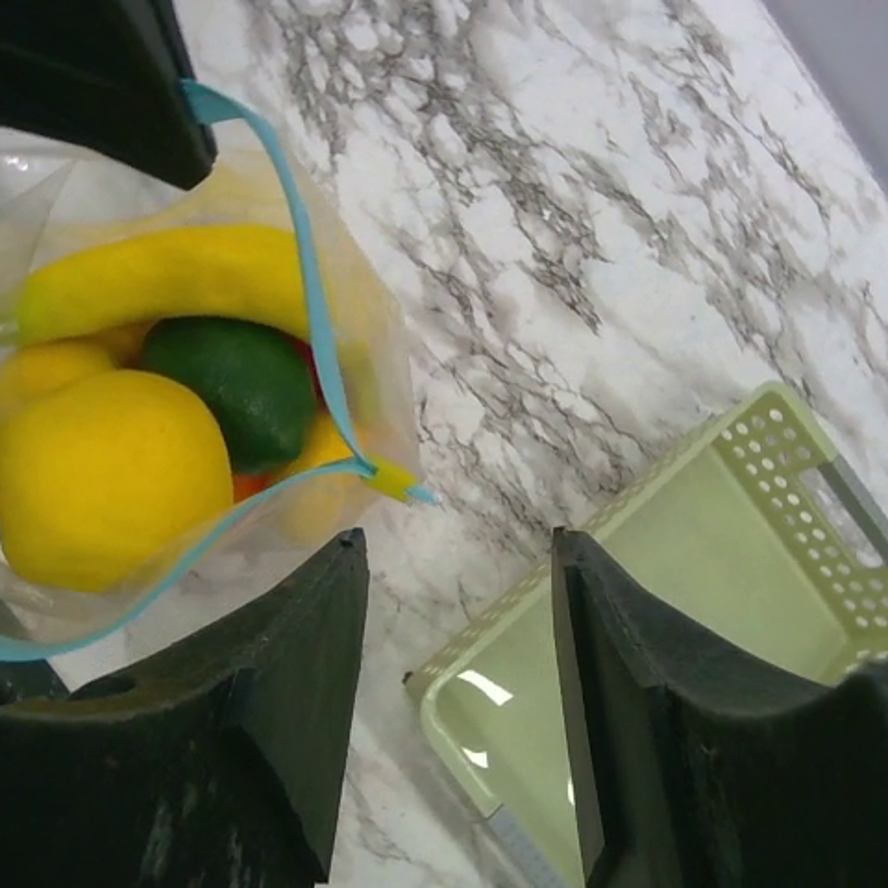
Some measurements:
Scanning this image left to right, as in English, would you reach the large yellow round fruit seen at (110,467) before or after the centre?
Before.

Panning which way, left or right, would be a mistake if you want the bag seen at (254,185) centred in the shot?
Right.

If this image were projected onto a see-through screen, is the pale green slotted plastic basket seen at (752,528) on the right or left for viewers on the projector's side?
Right.

